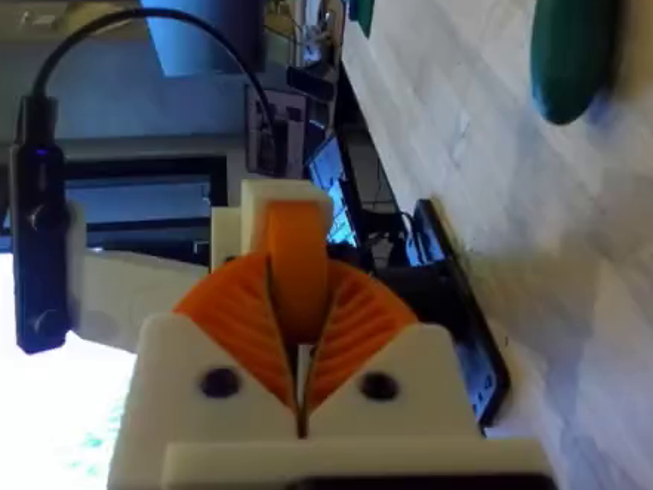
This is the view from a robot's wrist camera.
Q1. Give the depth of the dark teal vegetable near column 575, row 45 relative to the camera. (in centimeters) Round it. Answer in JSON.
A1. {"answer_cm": 25}

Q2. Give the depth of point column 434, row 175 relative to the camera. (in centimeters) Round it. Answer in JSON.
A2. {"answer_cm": 50}

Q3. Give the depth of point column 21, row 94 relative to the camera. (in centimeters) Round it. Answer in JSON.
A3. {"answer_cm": 302}

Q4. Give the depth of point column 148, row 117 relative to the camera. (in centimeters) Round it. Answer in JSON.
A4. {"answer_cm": 322}

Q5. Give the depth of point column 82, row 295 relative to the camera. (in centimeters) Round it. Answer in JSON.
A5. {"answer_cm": 33}

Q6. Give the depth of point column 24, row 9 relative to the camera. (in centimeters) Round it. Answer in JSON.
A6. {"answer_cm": 303}

